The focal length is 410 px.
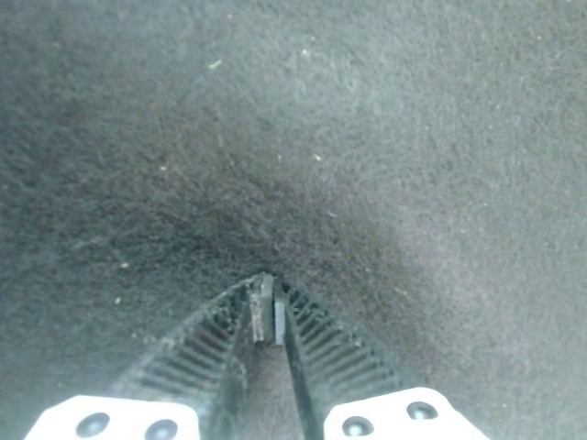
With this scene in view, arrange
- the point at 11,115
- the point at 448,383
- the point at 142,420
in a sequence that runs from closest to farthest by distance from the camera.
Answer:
the point at 142,420 < the point at 11,115 < the point at 448,383

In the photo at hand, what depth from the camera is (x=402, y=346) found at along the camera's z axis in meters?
0.15

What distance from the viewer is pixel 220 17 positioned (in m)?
0.12

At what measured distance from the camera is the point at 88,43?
0.11m

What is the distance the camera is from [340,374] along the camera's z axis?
3.58 inches

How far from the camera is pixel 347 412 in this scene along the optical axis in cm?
7.7

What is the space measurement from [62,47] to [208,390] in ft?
0.30

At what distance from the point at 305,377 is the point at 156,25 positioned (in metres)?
0.10

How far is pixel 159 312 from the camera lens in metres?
0.13

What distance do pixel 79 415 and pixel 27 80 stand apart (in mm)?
83

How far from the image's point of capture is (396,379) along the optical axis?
0.297ft

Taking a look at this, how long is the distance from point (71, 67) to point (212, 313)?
2.91 inches

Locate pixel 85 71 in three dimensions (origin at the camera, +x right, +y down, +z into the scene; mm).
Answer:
(-58, -39, 110)

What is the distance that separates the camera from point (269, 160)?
13.1 cm

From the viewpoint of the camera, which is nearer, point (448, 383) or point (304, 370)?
point (304, 370)

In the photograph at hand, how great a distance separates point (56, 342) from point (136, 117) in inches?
2.75

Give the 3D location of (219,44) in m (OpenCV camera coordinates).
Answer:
(-0.025, -0.050, 0.118)

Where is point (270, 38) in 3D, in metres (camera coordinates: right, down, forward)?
(-0.010, -0.053, 0.121)

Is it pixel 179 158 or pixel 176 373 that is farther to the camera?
pixel 179 158

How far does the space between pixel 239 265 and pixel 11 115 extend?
0.07m

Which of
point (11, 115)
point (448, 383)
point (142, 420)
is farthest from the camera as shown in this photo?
point (448, 383)

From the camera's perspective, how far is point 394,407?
0.255 feet
